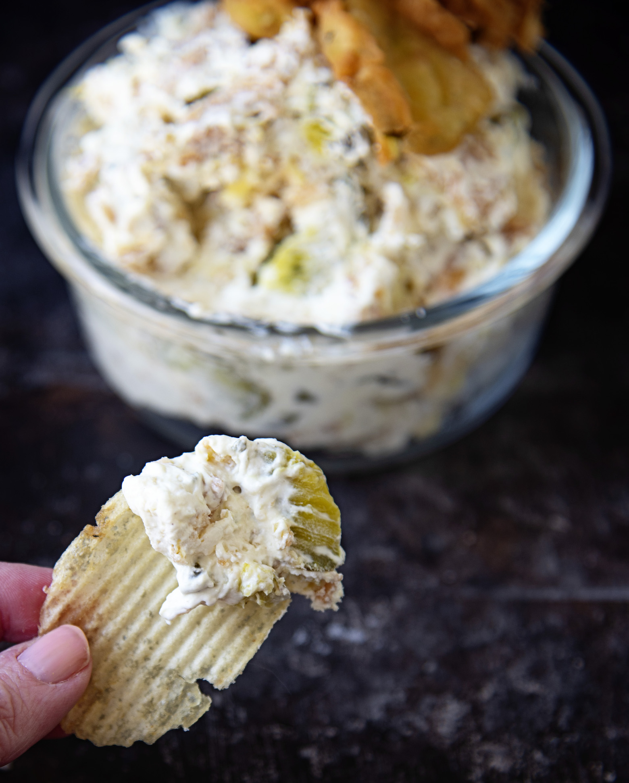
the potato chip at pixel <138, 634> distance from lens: 21 cm
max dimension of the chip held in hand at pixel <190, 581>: 7 cm
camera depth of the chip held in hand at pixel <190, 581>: 19 cm
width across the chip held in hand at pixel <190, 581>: 4 cm
